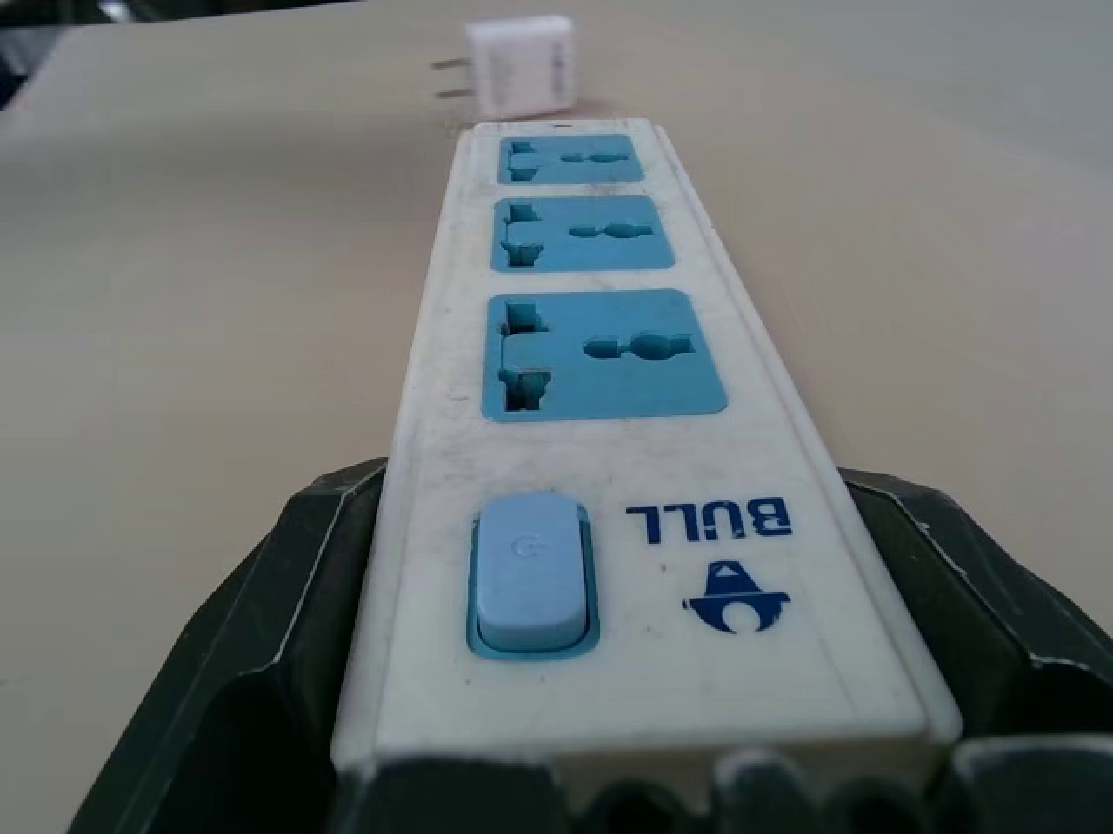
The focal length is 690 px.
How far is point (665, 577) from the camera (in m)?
0.07
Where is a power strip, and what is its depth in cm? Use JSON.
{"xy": [613, 473], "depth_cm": 8.1}
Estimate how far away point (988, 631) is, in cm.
6.1
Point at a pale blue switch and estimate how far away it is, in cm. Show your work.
Position in the image: (531, 581)
Opposite edges: (525, 494), (533, 652)
Size in pixels = √((533 − 525)² + (652 − 494)²) = 158 px
Real size ≈ 1.6 cm
Depth = focal length × real size ÷ size in pixels = 690 × 1.6 ÷ 158 = 7.0 cm
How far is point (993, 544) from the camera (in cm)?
6.9
